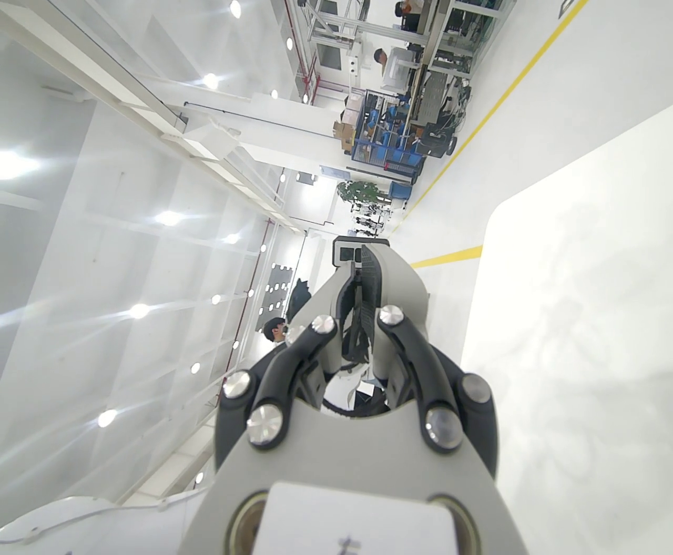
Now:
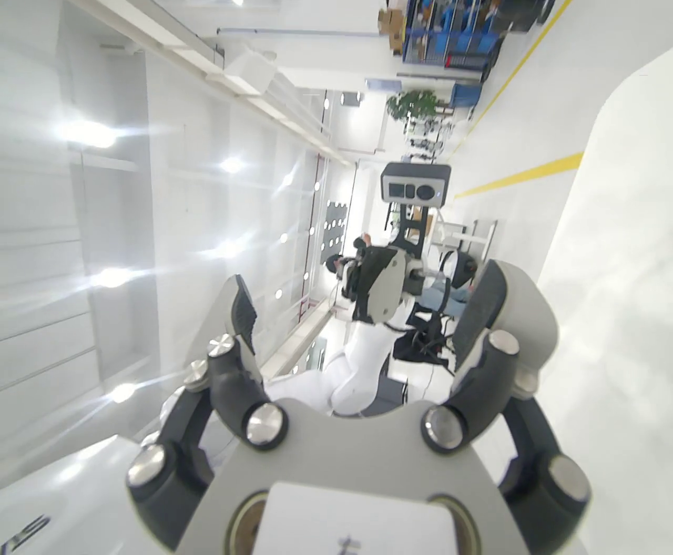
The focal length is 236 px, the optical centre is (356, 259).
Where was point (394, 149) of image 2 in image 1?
[342, 223]
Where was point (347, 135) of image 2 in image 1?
[300, 207]
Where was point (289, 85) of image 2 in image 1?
[249, 158]
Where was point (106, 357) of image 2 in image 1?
out of view
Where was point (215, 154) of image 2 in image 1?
[151, 205]
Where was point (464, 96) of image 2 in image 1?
[399, 192]
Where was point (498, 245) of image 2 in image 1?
[432, 316]
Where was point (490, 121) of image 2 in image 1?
[419, 212]
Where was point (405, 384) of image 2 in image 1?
hidden
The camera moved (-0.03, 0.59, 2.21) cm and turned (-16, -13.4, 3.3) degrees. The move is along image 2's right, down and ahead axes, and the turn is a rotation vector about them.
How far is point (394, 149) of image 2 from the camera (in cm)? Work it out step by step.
Match in image 1: (342, 223)
Lens distortion: small
With the camera's turn undone = (342, 223) rotated by (16, 13.4, -3.3) degrees = (395, 149)
Parallax in x = 395 - 394 = 1 px, too small to triangulate
Estimated depth ≈ 724.9 cm
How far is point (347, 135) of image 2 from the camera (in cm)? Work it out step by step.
Match in image 1: (300, 207)
Lens distortion: small
With the camera's turn undone = (300, 207) rotated by (16, 13.4, -3.3) degrees = (349, 136)
Parallax in x = 349 - 347 = 2 px, too small to triangulate
Estimated depth ≈ 746.2 cm
